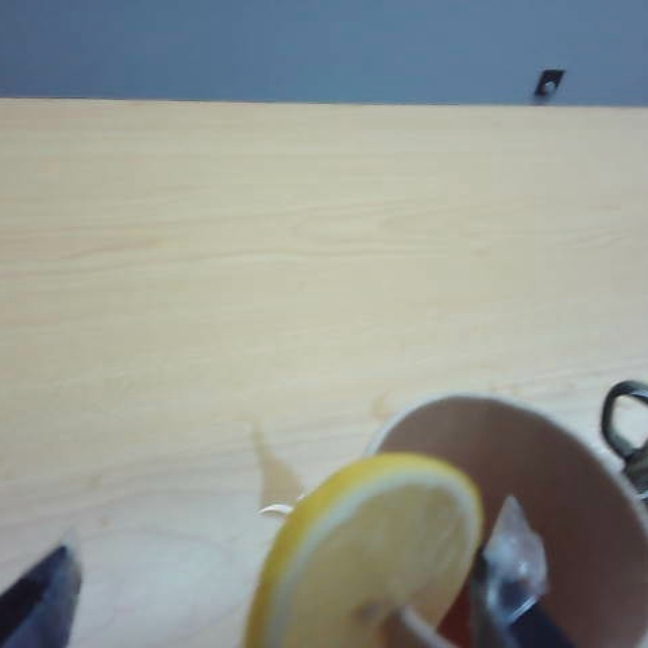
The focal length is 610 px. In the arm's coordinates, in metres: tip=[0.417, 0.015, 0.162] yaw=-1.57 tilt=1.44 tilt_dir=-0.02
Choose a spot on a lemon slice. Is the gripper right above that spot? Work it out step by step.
Lemon slice: pixel (366, 554)
Going straight down, the gripper lands at: (263, 631)
Error right in the picture ~ 0.018 m
Error up in the picture ~ 0.014 m
Picture right, in the arm's axes = (cos(yaw), sin(yaw)) = (cos(-1.57), sin(-1.57)) = (0.001, -1.000)
Picture up, in the arm's axes = (-sin(yaw), cos(yaw)) = (1.000, 0.001)
Move = error right * picture right + error up * picture up = 0.018 * (0.001, -1.000) + 0.014 * (1.000, 0.001) = (0.014, -0.018) m
Target = tip + move = (0.417, 0.015) + (0.014, -0.018) = (0.431, -0.003) m
Length of the move = sqrt(0.014**2 + (-0.018)**2) = 0.023 m
Lined up (within 0.02 m)? 0.023 >= 0.02, so no
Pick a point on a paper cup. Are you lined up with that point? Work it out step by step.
Paper cup: pixel (589, 528)
Going straight down, the gripper lands at: (263, 631)
Error right in the picture ~ 0.084 m
Error up in the picture ~ 0.046 m
Picture right, in the arm's axes = (cos(yaw), sin(yaw)) = (cos(-1.57), sin(-1.57)) = (0.001, -1.000)
Picture up, in the arm's axes = (-sin(yaw), cos(yaw)) = (1.000, 0.001)
Move = error right * picture right + error up * picture up = 0.084 * (0.001, -1.000) + 0.046 * (1.000, 0.001) = (0.046, -0.084) m
Target = tip + move = (0.417, 0.015) + (0.046, -0.084) = (0.463, -0.069) m
Length of the move = sqrt(0.046**2 + (-0.084)**2) = 0.096 m
Lined up (within 0.02 m)? 0.096 >= 0.02, so no
